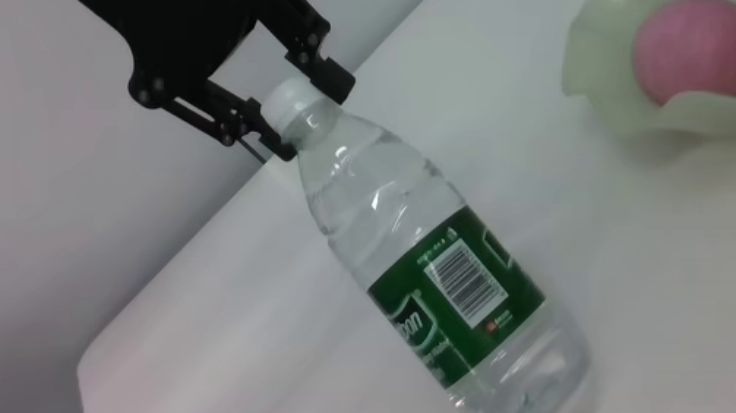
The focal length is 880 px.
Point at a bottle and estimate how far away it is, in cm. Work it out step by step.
Pixel: (479, 324)
Opposite edges: (368, 292), (466, 206)
Span in pixels = √((466 − 368)² + (292 − 206)²) = 130 px
Physical span ≈ 5.6 cm
Distance = focal length × physical span ÷ span in pixels = 880 × 5.6 ÷ 130 = 37.9 cm
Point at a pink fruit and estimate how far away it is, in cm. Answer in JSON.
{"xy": [700, 43], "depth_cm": 42.9}
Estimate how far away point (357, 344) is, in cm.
52.5
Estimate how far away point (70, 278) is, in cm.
81.9
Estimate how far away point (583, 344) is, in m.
0.405
